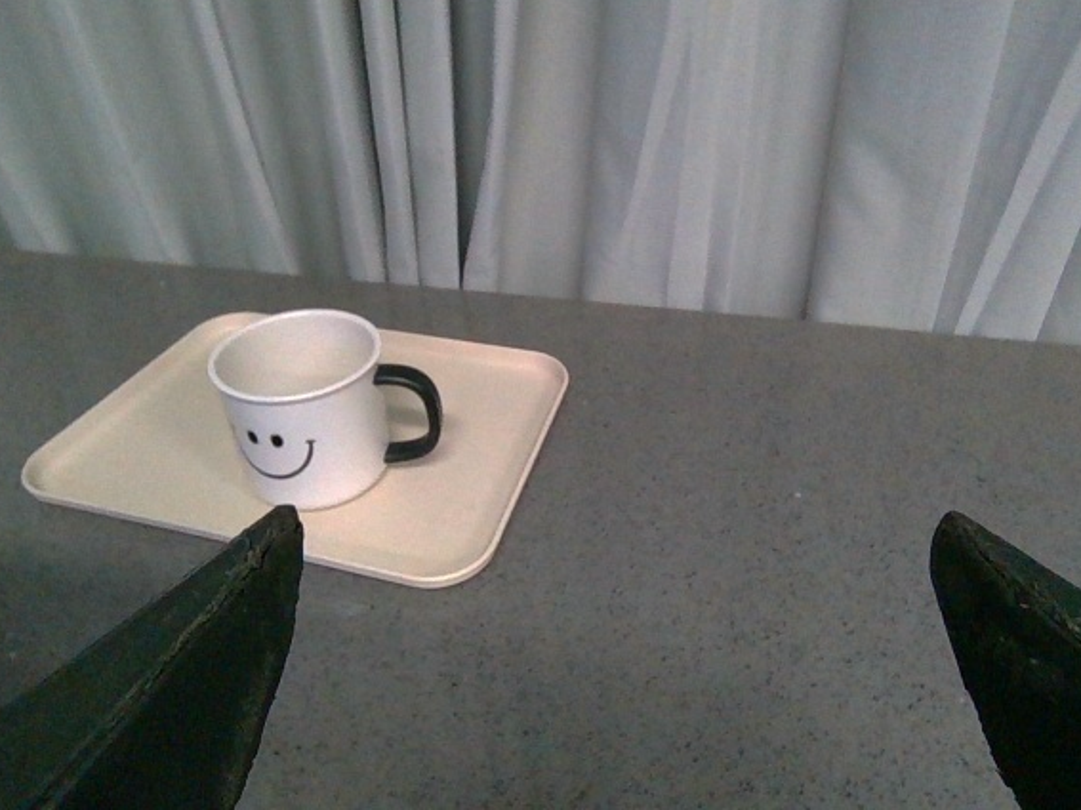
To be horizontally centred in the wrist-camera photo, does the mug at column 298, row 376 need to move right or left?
right
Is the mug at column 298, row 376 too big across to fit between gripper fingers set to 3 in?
yes
